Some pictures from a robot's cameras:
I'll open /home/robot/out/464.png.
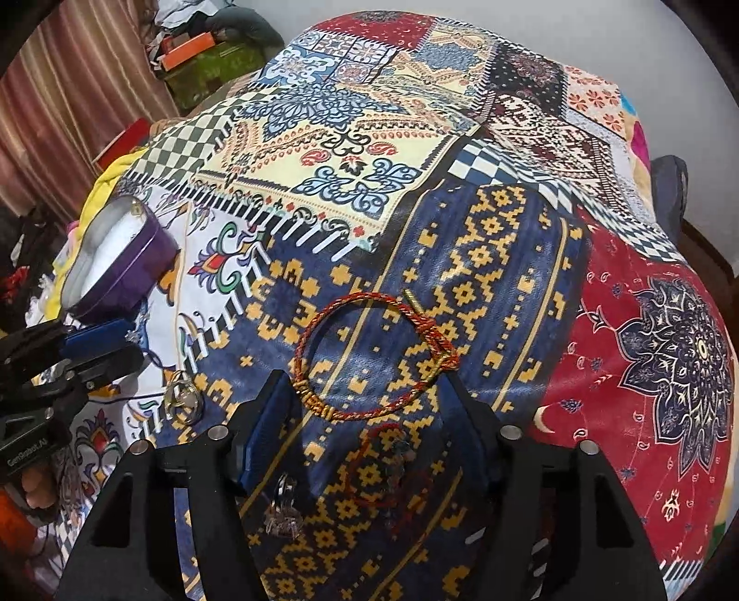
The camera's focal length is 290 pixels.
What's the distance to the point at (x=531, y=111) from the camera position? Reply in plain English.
Looks like 0.294 m.
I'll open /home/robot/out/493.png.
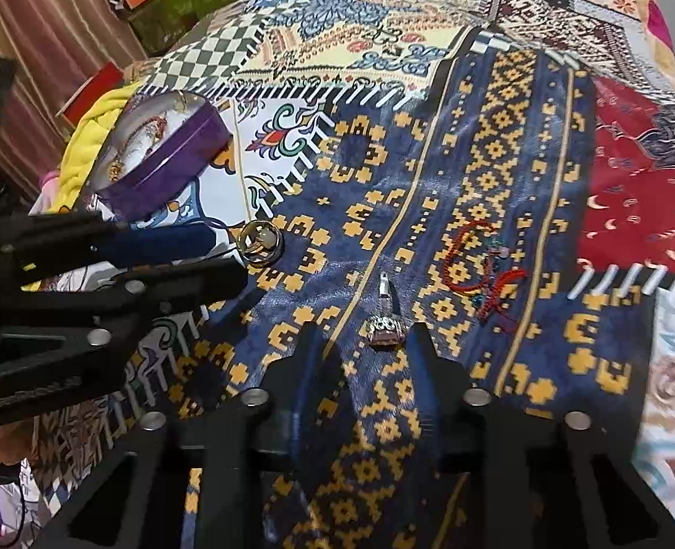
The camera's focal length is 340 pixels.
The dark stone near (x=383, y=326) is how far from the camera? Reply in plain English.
Somewhere near 0.135 m.
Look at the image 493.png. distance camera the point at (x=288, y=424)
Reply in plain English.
The point at (x=288, y=424) sits about 0.075 m away.
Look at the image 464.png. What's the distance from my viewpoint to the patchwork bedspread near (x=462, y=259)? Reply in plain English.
0.117 m.
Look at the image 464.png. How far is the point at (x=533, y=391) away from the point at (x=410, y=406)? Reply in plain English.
Approximately 0.054 m.
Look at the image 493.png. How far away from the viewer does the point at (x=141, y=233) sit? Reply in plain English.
Roughly 0.138 m.
